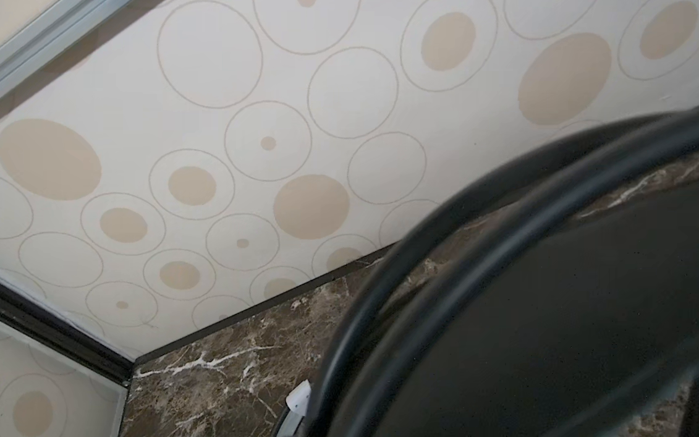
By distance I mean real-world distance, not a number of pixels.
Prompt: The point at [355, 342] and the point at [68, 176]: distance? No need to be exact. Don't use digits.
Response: fifty-one centimetres

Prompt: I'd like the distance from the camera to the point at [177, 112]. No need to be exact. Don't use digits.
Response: forty-four centimetres

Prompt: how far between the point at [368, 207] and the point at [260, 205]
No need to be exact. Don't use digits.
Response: fifteen centimetres

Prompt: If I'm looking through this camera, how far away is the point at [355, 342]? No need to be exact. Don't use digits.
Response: nine centimetres

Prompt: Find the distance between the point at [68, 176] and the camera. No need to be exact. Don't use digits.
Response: forty-six centimetres

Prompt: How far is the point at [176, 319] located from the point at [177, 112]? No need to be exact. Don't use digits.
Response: thirty-five centimetres

